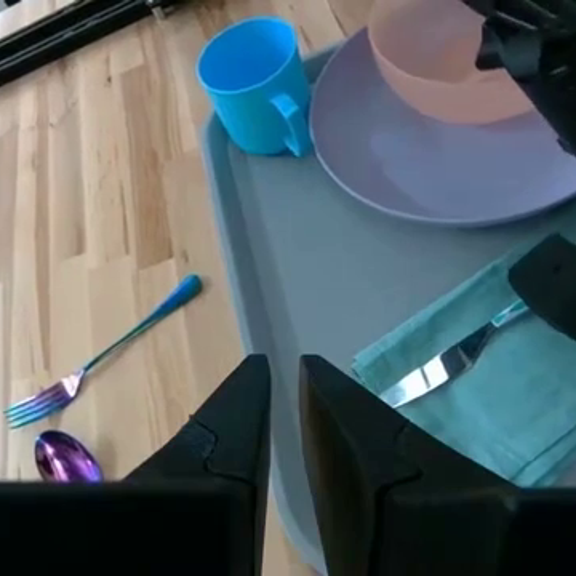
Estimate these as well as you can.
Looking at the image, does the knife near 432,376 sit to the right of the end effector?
Yep

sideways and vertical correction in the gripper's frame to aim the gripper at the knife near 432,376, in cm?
Move the gripper 11.6 cm to the right and 11.6 cm down.

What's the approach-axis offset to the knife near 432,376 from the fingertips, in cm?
Something like 21.0 cm.

